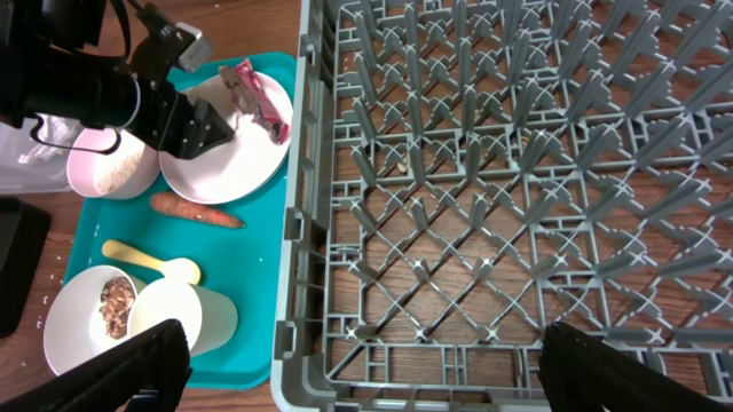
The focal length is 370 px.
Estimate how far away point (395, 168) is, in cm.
41.3
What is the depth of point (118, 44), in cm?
59.8
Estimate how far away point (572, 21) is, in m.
0.408
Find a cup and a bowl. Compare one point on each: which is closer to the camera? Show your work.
Cup: pixel (172, 299), depth ≈ 34.3 cm
Bowl: pixel (77, 339), depth ≈ 41.6 cm
Compare the depths: 34.3 < 41.6
Answer: cup
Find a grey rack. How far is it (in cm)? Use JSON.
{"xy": [510, 204], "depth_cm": 36.5}
